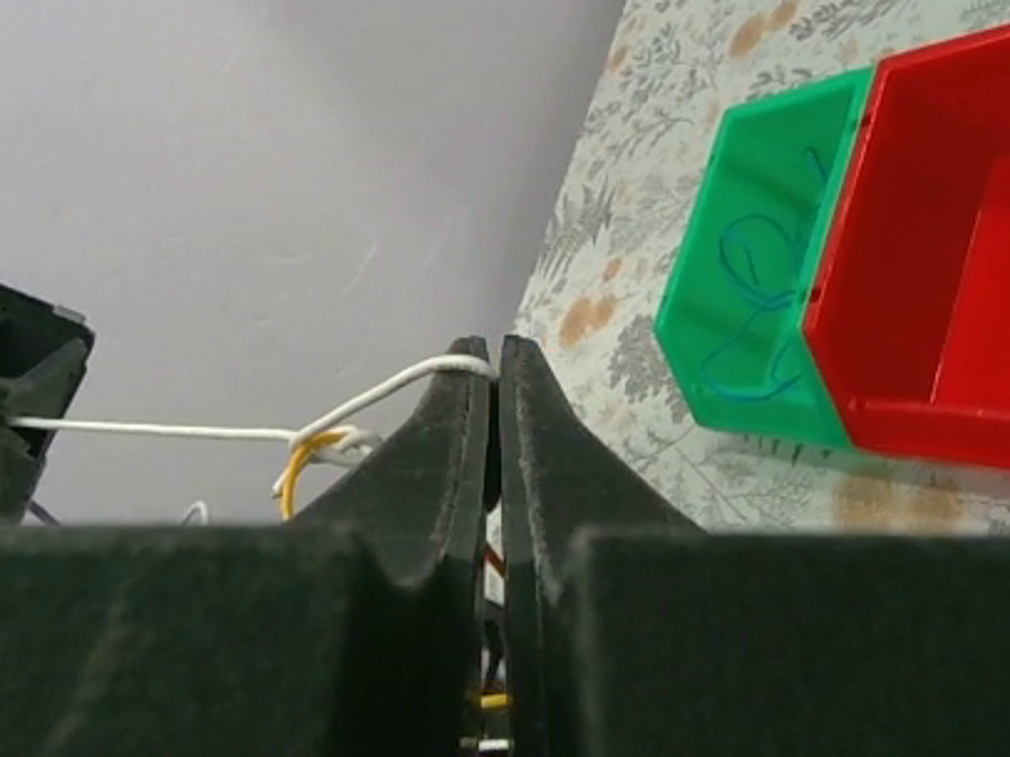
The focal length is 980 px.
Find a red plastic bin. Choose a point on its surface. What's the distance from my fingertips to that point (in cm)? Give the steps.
Where the fingertips would meet: pixel (500, 365), depth ~ 14.9 cm
Red plastic bin: pixel (924, 328), depth ~ 45.2 cm
Forward = object depth - fingertip depth = 45.2 - 14.9 = 30.3 cm
Right of the fingertips ~ 19.4 cm
Down from the fingertips ~ 2.3 cm
Total distance = sqrt(forward**2 + right**2 + down**2) = sqrt(30.3**2 + 19.4**2 + 2.3**2) = 36.1 cm
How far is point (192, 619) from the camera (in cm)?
3.2
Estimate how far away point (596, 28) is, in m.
1.063
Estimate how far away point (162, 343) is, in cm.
82.3
